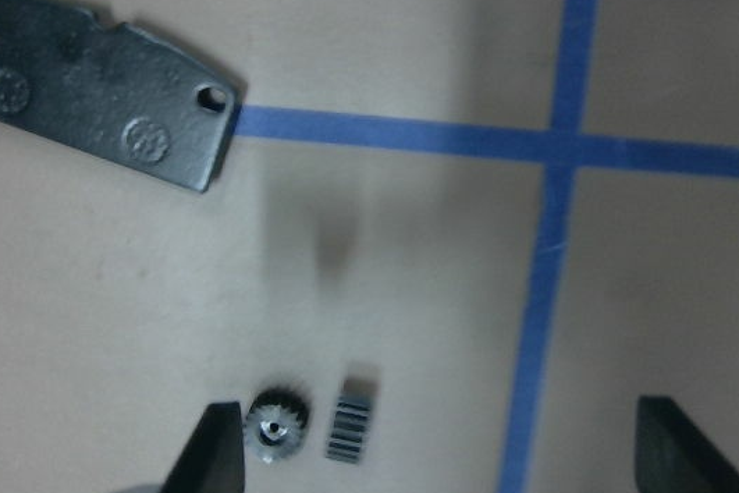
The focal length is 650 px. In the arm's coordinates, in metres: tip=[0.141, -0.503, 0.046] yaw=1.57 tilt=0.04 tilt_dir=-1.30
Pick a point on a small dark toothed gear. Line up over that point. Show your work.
Small dark toothed gear: at (274, 429)
Going straight down, the gripper lands at: (429, 332)
Gap right in the image ≈ -0.053 m
Gap up in the image ≈ -0.032 m
Image right, in the arm's axes = (cos(yaw), sin(yaw)) = (cos(1.57), sin(1.57)) = (0.001, 1.000)
Image up, in the arm's axes = (-sin(yaw), cos(yaw)) = (-1.000, 0.001)
Move = gap right · image right + gap up · image up = -0.053 · (0.001, 1.000) + (-0.032) · (-1.000, 0.001) = (0.032, -0.053) m
New position = tip + move = (0.141, -0.503) + (0.032, -0.053) = (0.173, -0.556) m
Length of the move = √(0.032² + (-0.053)²) = 0.062 m
Lined up to begin with (within 0.02 m)? 0.062 ≥ 0.02, so no
